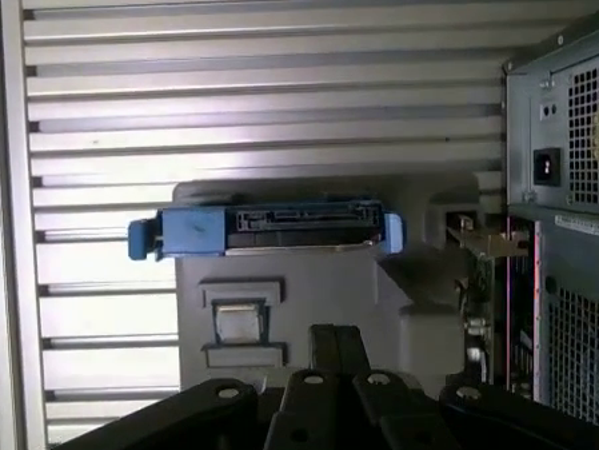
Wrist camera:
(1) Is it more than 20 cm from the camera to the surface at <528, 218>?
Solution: yes
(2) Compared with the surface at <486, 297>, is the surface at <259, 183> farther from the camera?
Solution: yes
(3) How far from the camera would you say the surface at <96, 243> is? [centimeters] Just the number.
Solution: 38.0
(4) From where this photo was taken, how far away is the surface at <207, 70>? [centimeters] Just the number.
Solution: 36.7
